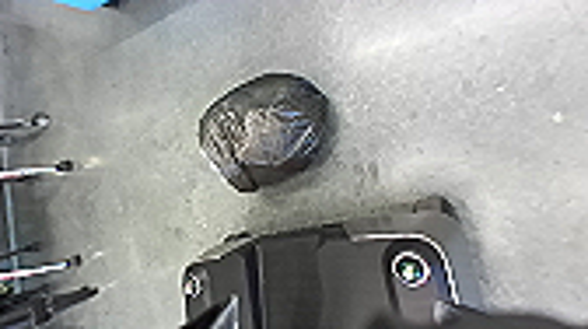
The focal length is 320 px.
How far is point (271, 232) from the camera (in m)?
1.00
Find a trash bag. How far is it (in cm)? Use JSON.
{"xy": [264, 124], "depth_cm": 75.1}
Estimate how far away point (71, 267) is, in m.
1.73
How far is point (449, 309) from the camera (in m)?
0.12
